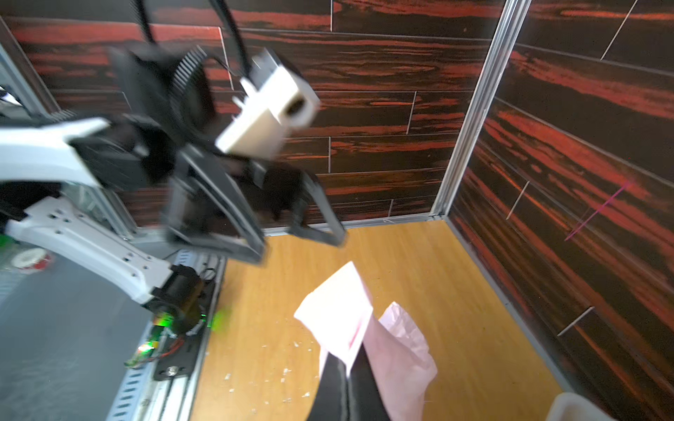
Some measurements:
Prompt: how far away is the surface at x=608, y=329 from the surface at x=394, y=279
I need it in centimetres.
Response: Around 39.9 centimetres.

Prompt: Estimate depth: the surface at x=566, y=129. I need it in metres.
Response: The camera is 0.457 metres from the surface at x=566, y=129.

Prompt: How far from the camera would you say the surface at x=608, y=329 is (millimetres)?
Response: 410 millimetres from the camera.

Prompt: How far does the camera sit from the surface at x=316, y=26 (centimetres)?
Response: About 50.4 centimetres from the camera.

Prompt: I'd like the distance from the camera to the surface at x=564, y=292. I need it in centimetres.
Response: The camera is 48.0 centimetres from the surface at x=564, y=292.

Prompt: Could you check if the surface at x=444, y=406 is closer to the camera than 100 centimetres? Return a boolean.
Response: True

